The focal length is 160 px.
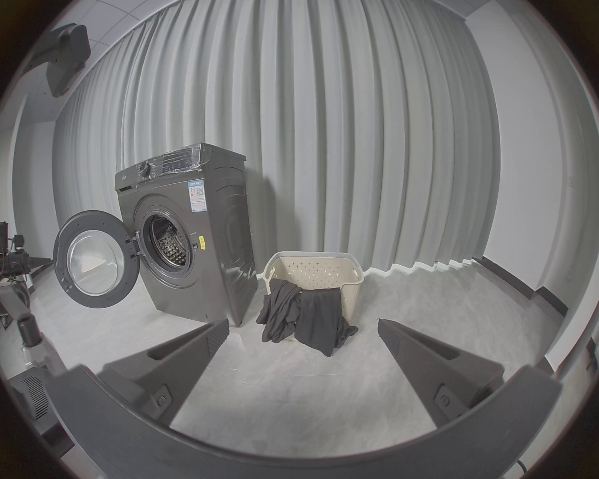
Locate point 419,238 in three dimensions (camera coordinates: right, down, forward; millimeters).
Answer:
(941, 2, 1096)

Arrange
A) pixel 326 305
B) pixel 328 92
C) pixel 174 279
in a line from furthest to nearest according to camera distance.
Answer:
pixel 328 92 → pixel 174 279 → pixel 326 305

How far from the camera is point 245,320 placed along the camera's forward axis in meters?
0.801

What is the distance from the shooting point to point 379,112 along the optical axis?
0.815 metres

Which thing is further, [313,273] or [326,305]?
[313,273]

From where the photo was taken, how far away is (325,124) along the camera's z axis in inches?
34.73

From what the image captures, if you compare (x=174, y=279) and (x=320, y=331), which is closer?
(x=320, y=331)

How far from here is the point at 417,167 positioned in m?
0.935

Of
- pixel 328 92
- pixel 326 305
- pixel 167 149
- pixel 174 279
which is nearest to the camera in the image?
pixel 326 305

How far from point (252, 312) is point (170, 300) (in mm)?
478

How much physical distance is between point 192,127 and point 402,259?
1874 mm

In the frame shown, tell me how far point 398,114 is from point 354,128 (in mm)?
334

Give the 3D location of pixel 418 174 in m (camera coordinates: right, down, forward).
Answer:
(0.850, -0.460, 0.951)

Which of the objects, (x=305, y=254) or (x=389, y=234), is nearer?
(x=305, y=254)

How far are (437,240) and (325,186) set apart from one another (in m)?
1.048

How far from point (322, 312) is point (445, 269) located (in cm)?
138.7

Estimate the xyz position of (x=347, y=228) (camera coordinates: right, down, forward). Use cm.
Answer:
(33.7, -6.9, 111.4)

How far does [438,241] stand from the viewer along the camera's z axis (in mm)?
1091

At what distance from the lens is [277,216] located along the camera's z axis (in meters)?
1.053

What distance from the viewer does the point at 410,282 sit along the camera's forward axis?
105.7 centimetres

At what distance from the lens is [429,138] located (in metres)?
0.825

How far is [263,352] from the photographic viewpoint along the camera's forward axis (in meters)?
0.621

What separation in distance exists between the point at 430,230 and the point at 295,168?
1170 millimetres
